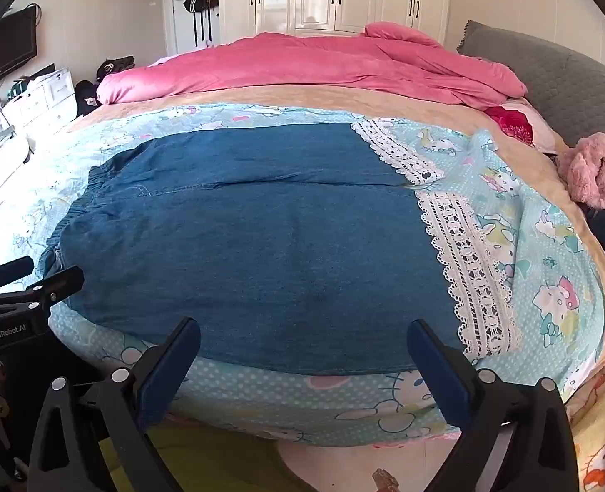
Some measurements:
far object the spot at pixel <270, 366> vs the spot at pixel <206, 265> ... The spot at pixel <206, 265>
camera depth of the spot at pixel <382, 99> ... 63.4 cm
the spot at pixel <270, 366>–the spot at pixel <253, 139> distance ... 32.8 cm
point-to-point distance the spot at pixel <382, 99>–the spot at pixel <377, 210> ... 56.6 cm
